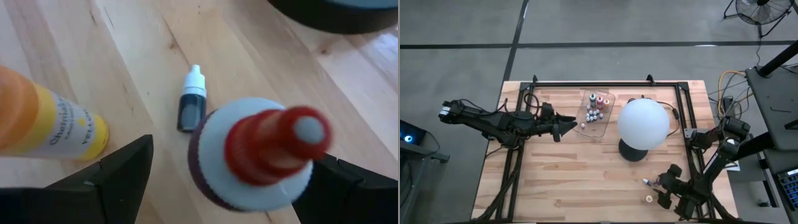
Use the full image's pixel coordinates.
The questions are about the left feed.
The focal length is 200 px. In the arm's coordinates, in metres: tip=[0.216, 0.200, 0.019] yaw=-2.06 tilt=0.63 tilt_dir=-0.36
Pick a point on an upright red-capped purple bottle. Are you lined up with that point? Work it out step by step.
Upright red-capped purple bottle: pixel (258, 156)
Spot straight below the gripper: (217, 144)
Gap right in the picture ≈ 0.008 m
Gap up in the picture ≈ -0.008 m
Picture right, in the arm's axes = (cos(yaw), sin(yaw)) = (cos(-2.06), sin(-2.06)) = (-0.470, -0.883)
Picture up, in the arm's axes = (-sin(yaw), cos(yaw)) = (0.883, -0.470)
Move = gap right × picture right + gap up × picture up = 0.008 × (-0.470, -0.883) + (-0.008) × (0.883, -0.470) = (-0.011, -0.003) m
Goal = tip + move = (0.216, 0.200) + (-0.011, -0.003) = (0.205, 0.197) m
Distance to move = √((-0.011)² + (-0.003)²) = 0.011 m
Lined up (within 0.02 m)? 0.011 < 0.02, so yes
